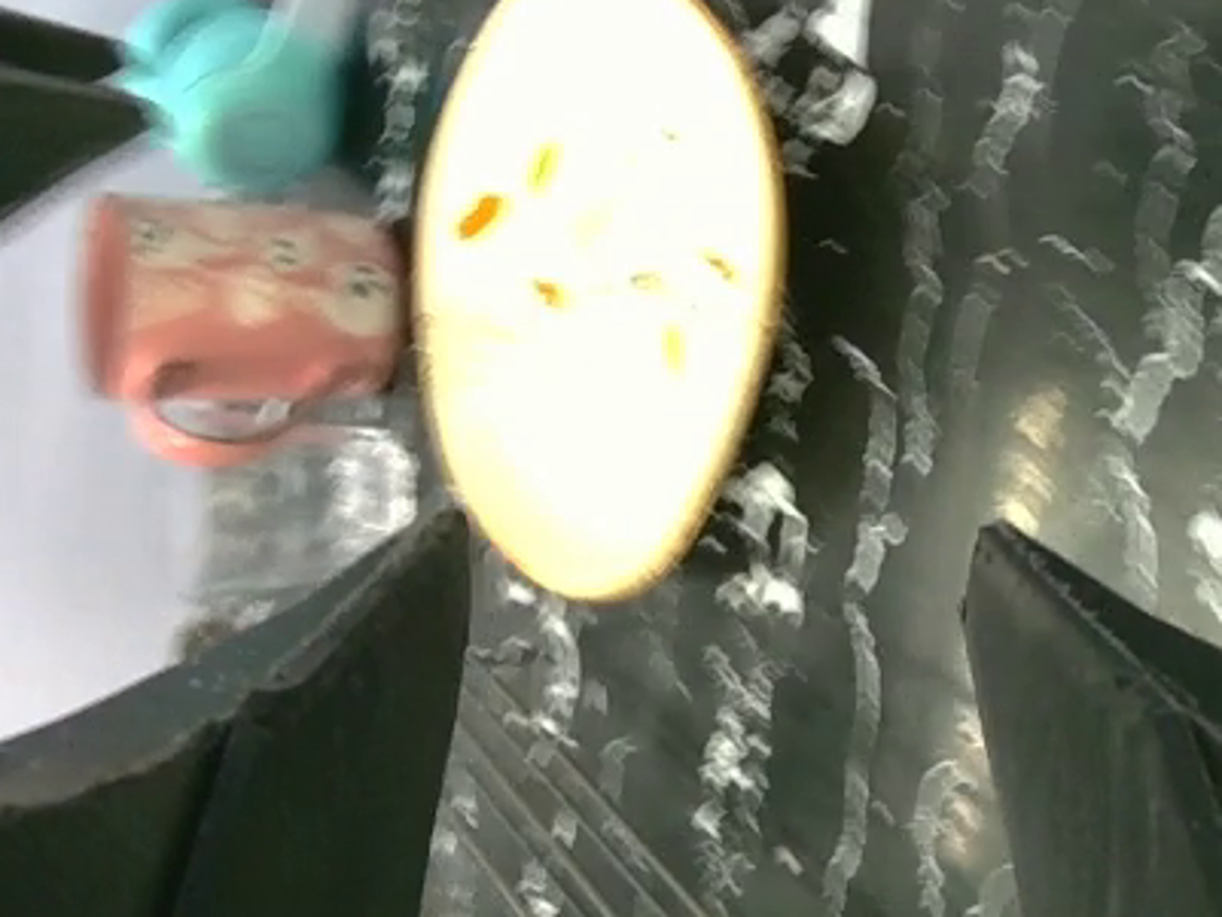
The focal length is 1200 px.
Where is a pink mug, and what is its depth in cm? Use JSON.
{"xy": [239, 315], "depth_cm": 48.5}
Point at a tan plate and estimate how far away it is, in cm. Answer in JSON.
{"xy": [598, 254], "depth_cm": 39.6}
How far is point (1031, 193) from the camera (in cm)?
27.0
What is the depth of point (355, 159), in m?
0.584
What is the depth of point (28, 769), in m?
0.073
